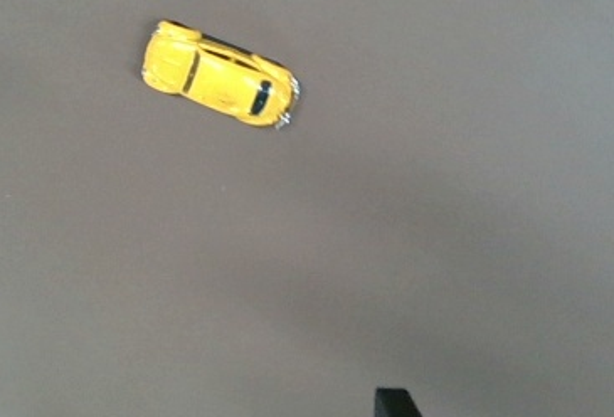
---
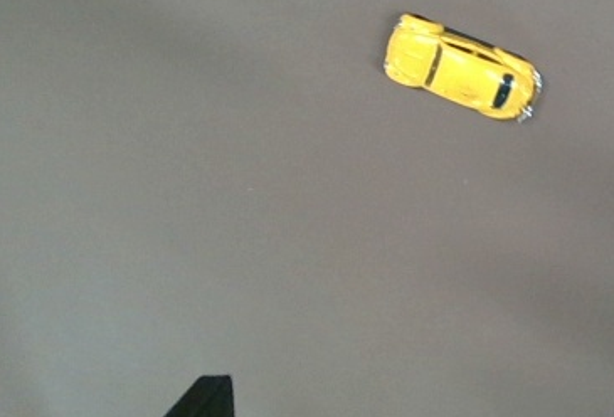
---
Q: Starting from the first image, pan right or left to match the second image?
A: Left
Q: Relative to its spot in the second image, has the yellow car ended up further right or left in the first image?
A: Left
